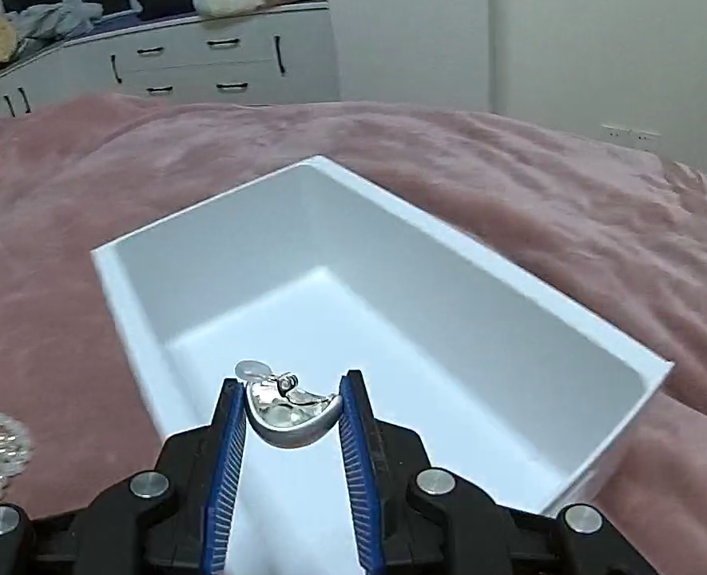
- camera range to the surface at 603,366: 194 millimeters
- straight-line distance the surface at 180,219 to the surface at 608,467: 298 millimeters
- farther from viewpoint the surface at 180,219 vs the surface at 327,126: the surface at 327,126
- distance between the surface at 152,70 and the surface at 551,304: 1909 millimeters
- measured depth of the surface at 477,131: 544 millimeters
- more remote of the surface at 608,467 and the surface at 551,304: the surface at 551,304
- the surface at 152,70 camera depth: 1682 millimeters
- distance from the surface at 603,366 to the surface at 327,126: 489 millimeters
